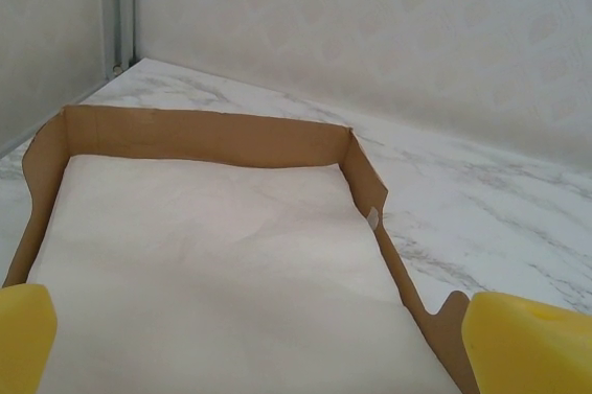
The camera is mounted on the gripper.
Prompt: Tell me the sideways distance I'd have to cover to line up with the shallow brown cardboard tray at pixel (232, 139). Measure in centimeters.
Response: Left by 2.1 centimeters.

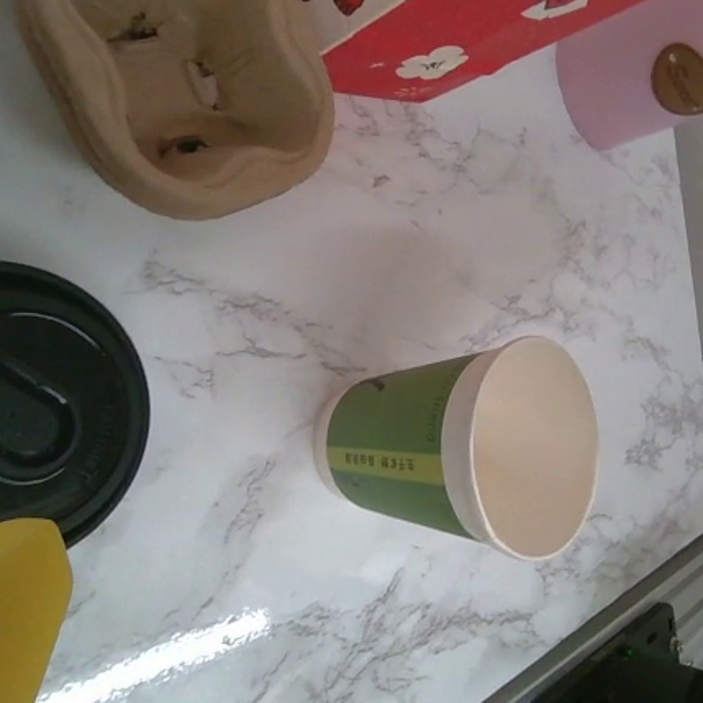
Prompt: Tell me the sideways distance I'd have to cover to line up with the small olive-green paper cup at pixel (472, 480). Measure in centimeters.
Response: Right by 2.8 centimeters.

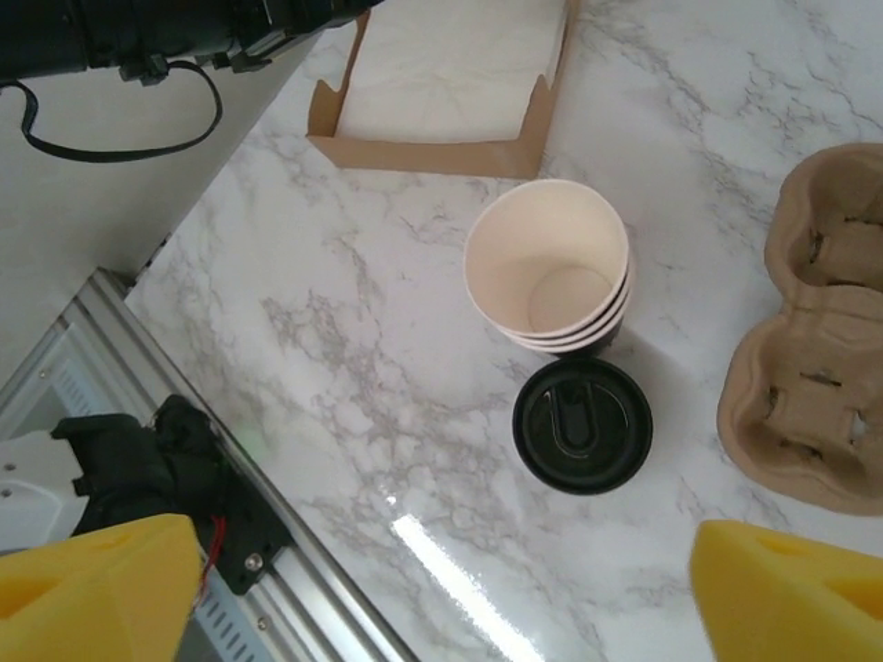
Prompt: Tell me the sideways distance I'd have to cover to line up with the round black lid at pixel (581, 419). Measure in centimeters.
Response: Right by 8.4 centimeters.

